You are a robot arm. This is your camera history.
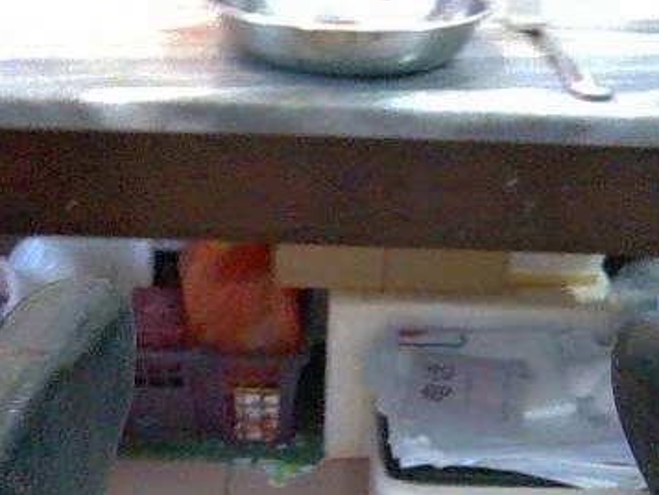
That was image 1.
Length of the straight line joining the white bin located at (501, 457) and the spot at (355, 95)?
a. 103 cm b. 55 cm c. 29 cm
b.

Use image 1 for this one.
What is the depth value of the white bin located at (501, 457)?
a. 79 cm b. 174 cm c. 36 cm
a.

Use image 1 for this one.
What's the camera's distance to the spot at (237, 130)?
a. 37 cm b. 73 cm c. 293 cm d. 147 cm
a.

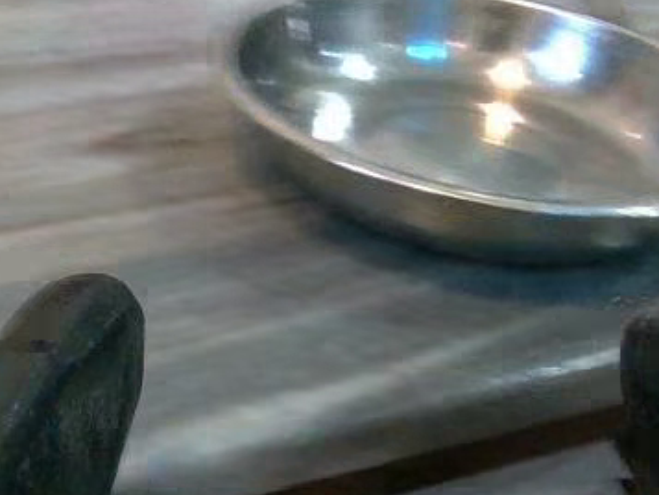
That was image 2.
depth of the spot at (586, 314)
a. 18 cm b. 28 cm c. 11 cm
a.

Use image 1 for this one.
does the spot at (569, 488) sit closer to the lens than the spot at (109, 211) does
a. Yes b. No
b.

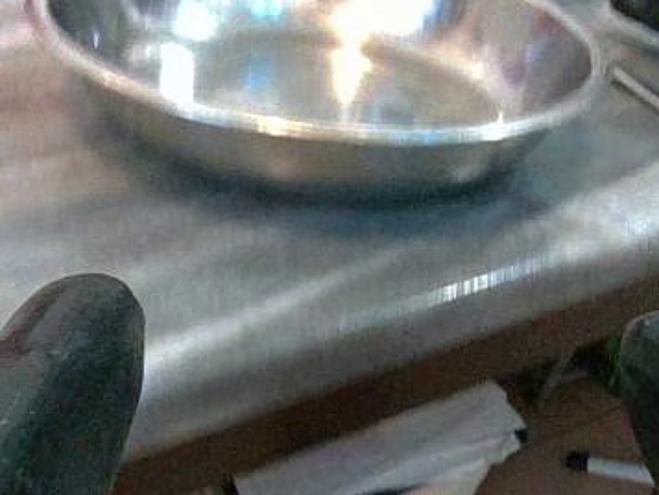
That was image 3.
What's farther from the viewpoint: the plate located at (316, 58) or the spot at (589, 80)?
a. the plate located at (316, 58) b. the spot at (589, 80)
a.

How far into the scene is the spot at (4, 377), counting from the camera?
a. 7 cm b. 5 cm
a.

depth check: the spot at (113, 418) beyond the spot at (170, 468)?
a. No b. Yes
a.

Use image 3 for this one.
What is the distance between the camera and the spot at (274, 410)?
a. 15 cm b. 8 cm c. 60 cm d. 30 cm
a.

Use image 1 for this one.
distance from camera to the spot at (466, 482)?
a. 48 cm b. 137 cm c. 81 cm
c.

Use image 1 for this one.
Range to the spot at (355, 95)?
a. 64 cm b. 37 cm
b.

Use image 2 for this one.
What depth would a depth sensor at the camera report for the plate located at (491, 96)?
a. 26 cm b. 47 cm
a.

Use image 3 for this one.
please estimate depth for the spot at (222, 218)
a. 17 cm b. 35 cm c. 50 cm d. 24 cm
a.

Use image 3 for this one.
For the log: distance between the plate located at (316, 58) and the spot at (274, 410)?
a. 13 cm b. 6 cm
a.

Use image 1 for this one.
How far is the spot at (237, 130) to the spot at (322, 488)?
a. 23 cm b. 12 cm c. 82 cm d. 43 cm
c.

